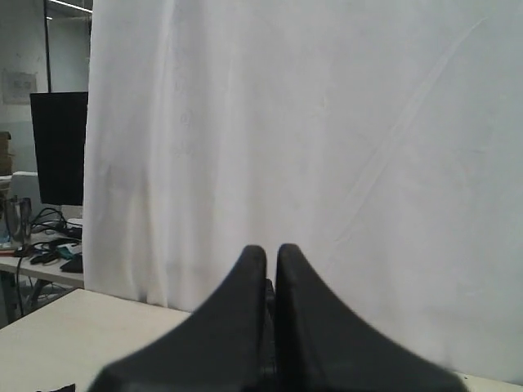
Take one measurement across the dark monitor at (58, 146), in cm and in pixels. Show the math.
Real size ≈ 37.9 cm
Opposite edges: (58, 92), (58, 204)
Size in the image = 204 − 92 = 112 px
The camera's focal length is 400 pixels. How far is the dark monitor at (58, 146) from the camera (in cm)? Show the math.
Depth = focal length × real size / size in the image = 400 × 37.9 / 112 = 135.4 cm
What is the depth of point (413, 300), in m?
0.81
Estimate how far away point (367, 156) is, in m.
0.79
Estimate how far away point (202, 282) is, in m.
0.98
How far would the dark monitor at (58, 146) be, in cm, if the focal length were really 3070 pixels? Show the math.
Depth = focal length × real size / size in the image = 3070 × 37.9 / 112 = 1038.9 cm
